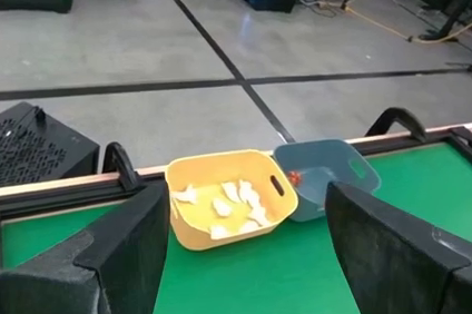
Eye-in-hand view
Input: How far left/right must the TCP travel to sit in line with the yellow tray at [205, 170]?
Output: 1.0 in left, approximately.
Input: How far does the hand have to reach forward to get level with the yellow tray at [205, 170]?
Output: Estimated 13.0 in.
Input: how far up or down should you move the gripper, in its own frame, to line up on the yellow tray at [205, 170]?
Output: Go 5.8 in down.
